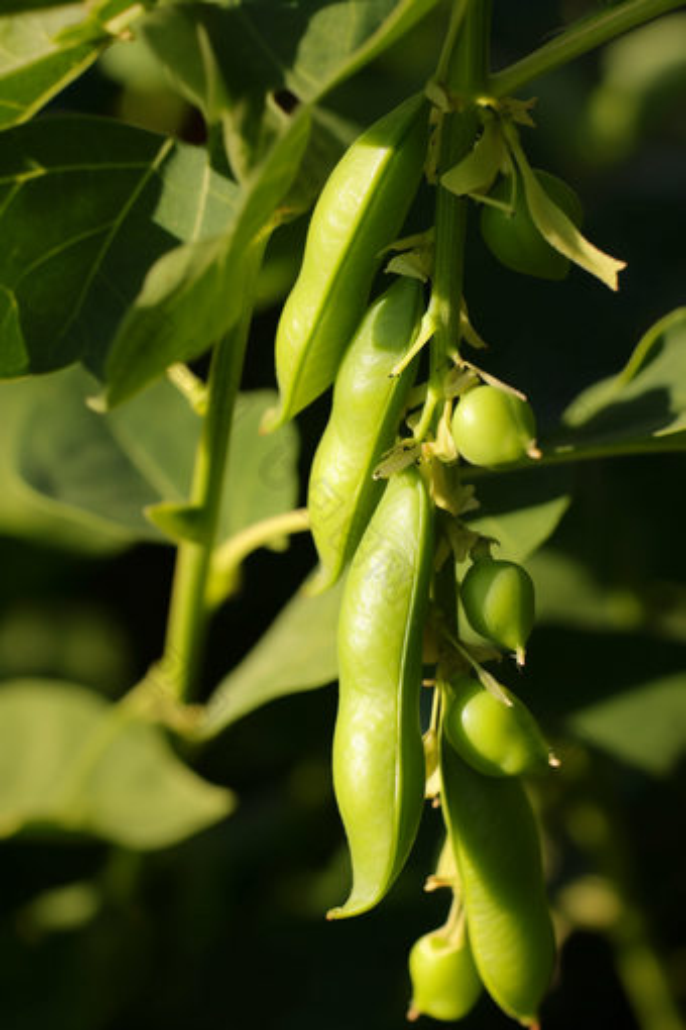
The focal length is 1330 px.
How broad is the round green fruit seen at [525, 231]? It's about 1.7 centimeters across.
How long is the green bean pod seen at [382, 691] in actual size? Roughly 7.5 centimeters at its longest.
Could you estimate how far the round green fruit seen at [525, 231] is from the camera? Maybe 22.4 centimeters.
